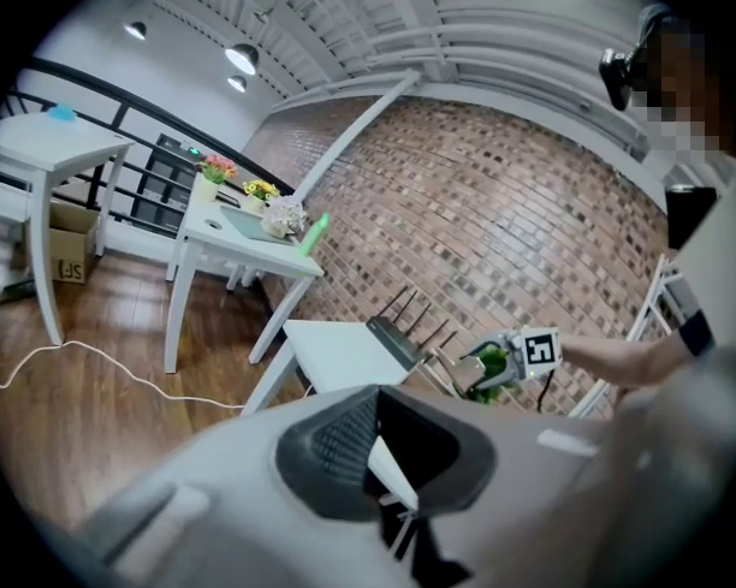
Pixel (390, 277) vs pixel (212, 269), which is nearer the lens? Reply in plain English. That would be pixel (390, 277).
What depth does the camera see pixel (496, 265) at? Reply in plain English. The depth is 27.9 inches.
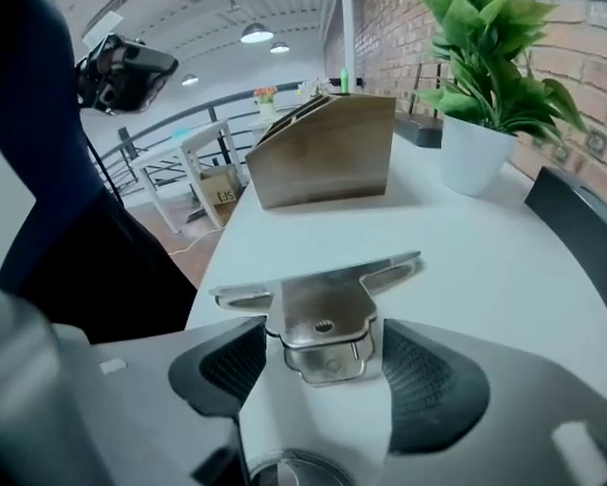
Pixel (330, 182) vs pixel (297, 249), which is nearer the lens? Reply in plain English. That would be pixel (297, 249).
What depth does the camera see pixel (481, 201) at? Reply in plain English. The depth is 6.0 inches.
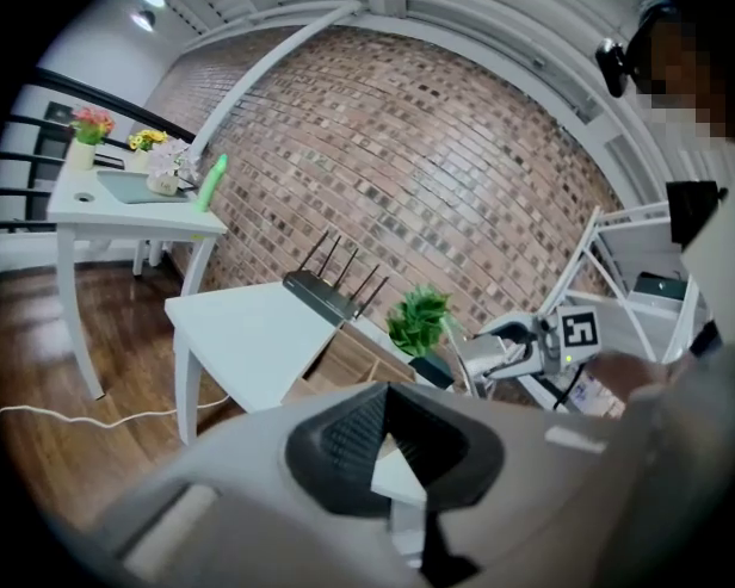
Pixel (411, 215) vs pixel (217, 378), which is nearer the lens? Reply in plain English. That would be pixel (217, 378).
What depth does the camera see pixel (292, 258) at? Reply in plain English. The depth is 31.5 inches.
